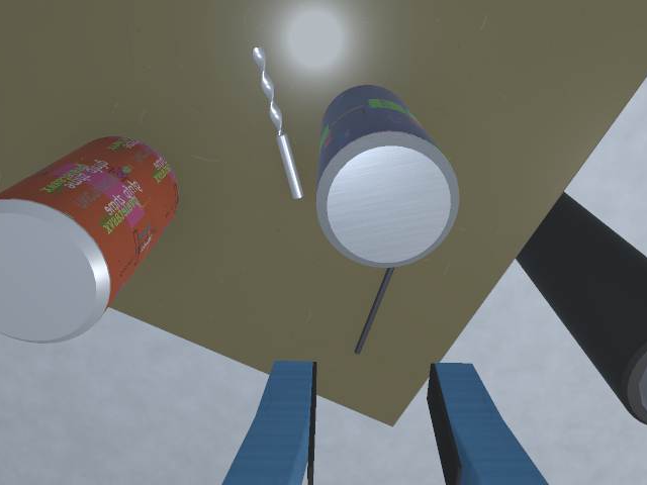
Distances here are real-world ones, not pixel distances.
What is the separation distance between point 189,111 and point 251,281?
11.4 centimetres

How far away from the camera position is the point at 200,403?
1.248 metres

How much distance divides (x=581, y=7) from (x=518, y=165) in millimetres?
91

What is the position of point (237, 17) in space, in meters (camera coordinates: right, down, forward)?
(-0.047, -0.122, 0.300)

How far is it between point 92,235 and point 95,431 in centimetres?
122.2

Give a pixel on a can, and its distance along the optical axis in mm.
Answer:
[381,181], 196 mm

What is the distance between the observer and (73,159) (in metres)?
0.274

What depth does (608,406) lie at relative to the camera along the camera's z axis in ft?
4.079

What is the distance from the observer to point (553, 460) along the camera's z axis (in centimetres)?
130.7

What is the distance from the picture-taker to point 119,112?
32.1cm

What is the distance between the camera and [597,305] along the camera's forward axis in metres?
0.416

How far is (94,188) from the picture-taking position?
9.82 inches

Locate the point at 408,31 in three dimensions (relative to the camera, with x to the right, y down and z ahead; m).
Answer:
(0.047, -0.115, 0.302)

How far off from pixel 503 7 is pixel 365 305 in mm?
197

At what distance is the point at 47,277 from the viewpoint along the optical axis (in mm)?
226
